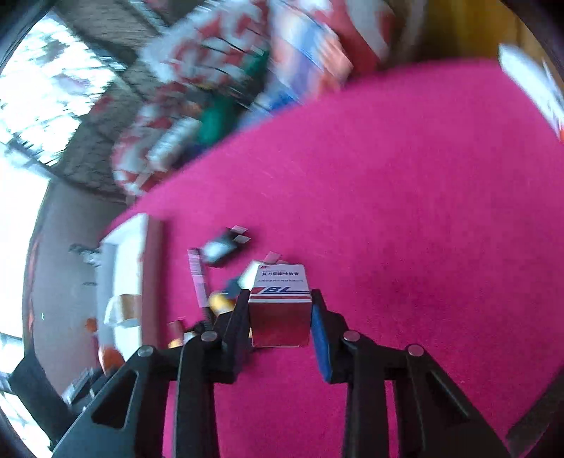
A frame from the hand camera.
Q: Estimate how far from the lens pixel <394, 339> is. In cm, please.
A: 14.7 cm
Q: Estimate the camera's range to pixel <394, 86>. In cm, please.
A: 19.4 cm
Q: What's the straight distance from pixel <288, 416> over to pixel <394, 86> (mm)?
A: 396 mm
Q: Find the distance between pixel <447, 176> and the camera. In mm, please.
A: 152 mm
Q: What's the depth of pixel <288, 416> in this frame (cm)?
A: 16.8 cm
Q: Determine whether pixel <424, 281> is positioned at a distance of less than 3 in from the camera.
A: no
